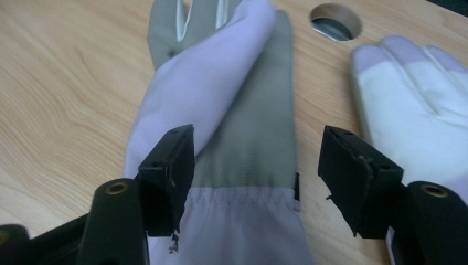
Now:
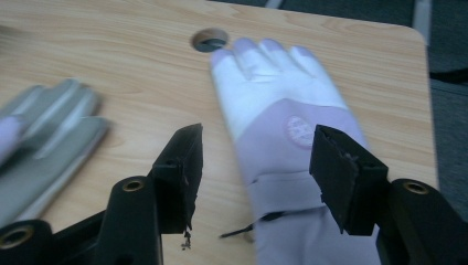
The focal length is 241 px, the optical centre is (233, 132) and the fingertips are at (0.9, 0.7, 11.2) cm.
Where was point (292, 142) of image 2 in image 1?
out of view
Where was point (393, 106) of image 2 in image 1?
out of view
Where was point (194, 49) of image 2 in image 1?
[314, 29]
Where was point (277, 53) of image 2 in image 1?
[463, 78]
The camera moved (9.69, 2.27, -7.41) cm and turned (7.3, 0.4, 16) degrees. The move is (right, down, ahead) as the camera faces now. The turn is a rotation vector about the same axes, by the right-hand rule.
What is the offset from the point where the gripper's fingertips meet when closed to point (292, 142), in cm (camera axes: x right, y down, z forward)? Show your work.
Same point in image 1: out of view, so can't triangulate
Estimated depth ~ 18.2 cm
Right of the camera = (x - centre x) * depth / focal length = (292 - 233) * 18.2 / 241 = 4.5 cm
Down from the camera = (y - centre y) * depth / focal length = (142 - 132) * 18.2 / 241 = 0.8 cm
Offset = (right, down, depth) - fingertips = (4.5, 0.8, 18.2) - (0.9, 0.7, 11.2) = (3.6, 0.1, 7.0) cm
Between the fingers? no
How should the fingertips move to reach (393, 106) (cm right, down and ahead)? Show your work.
Same point in image 1: out of view, so can't triangulate
Estimated depth ~ 23.6 cm
Right of the camera = (x - centre x) * depth / focal length = (393 - 233) * 23.6 / 241 = 15.7 cm
Down from the camera = (y - centre y) * depth / focal length = (106 - 132) * 23.6 / 241 = -2.5 cm
Offset = (right, down, depth) - fingertips = (15.7, -2.5, 23.6) - (0.9, 0.7, 11.2) = (14.8, -3.2, 12.4) cm
Between the fingers? no
